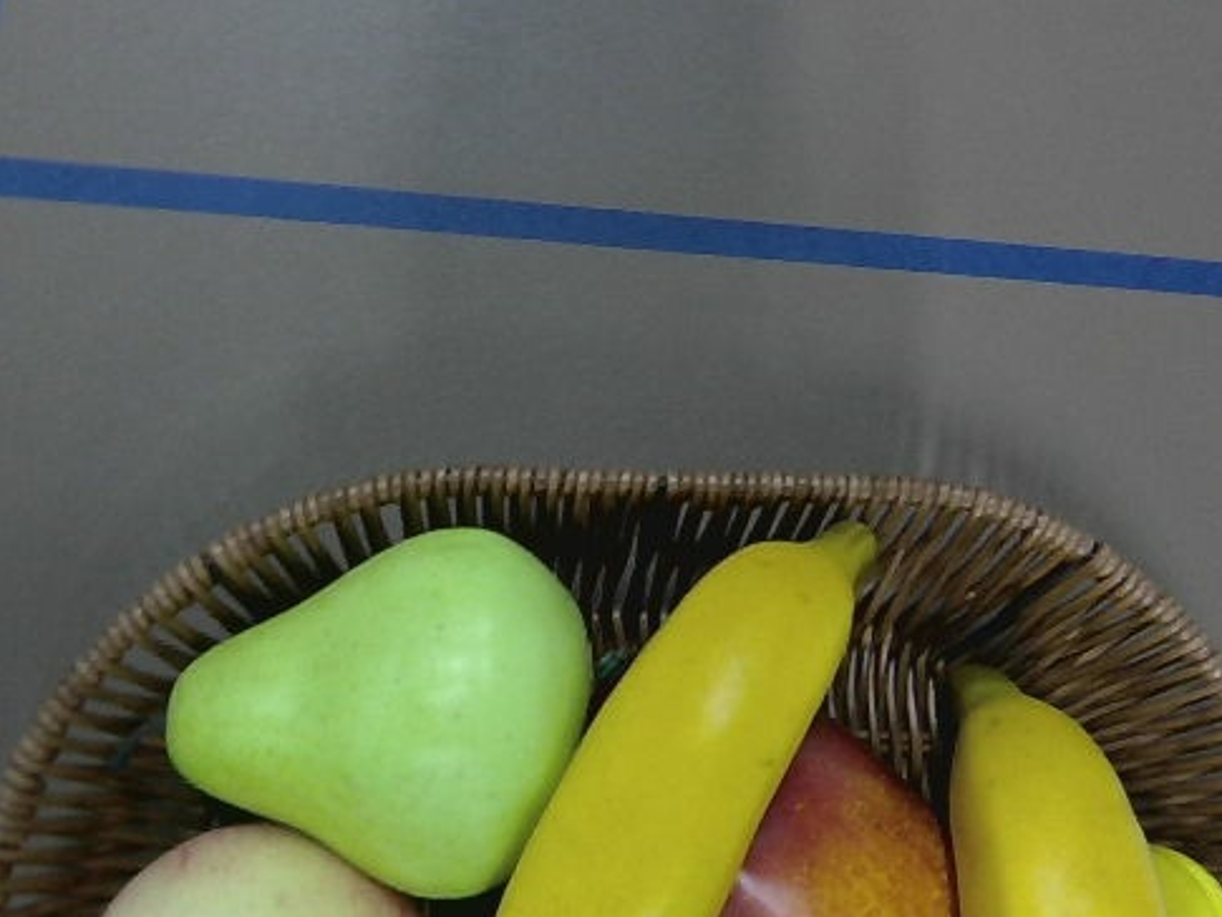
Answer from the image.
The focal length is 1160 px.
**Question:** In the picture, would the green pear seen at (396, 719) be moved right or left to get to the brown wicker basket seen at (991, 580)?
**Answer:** right

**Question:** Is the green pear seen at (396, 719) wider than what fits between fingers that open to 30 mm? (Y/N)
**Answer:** Y

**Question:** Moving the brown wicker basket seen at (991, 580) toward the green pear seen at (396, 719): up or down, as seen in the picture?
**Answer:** down

